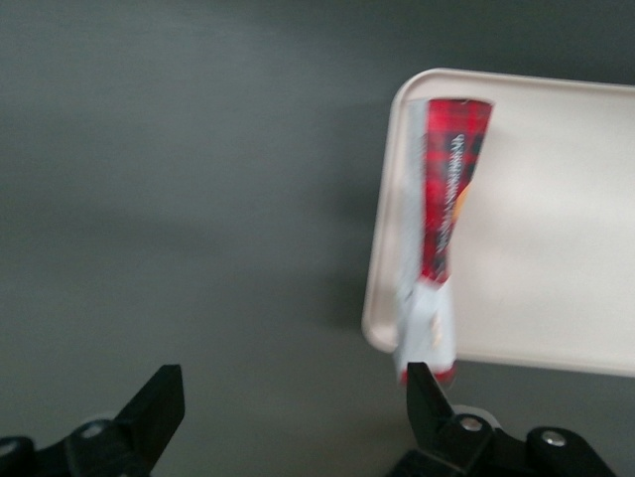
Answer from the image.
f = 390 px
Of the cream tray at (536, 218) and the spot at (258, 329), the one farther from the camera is the spot at (258, 329).
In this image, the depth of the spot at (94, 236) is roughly 15in.
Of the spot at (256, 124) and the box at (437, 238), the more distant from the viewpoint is the spot at (256, 124).
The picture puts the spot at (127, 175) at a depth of 14in.
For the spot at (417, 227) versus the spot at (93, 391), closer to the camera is the spot at (417, 227).
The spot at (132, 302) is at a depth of 16in.
